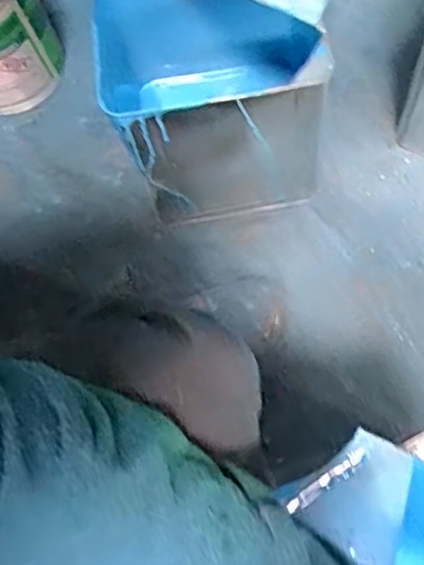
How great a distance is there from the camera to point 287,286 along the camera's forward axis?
0.879 m

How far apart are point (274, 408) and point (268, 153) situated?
332mm

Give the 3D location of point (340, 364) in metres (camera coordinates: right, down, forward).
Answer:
(0.167, 0.103, 0.848)

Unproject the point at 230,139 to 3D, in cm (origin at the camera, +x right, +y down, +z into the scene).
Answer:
(2.5, -19.2, 84.9)

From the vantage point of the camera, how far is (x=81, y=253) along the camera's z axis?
0.908 meters

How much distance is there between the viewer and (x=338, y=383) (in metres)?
0.845

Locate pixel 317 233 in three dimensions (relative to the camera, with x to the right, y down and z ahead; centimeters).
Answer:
(14.5, -6.8, 88.4)

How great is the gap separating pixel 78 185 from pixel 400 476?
1.968ft

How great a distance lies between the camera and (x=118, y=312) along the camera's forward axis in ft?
2.948

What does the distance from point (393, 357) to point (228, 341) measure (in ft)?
0.703

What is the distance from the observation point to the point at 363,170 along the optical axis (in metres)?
0.873

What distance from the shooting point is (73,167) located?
91.2 cm

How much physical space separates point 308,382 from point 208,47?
0.472 meters

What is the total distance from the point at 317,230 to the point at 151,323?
255 millimetres

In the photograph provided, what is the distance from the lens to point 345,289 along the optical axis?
869 mm

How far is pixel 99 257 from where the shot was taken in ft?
2.965

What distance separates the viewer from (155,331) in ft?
2.939
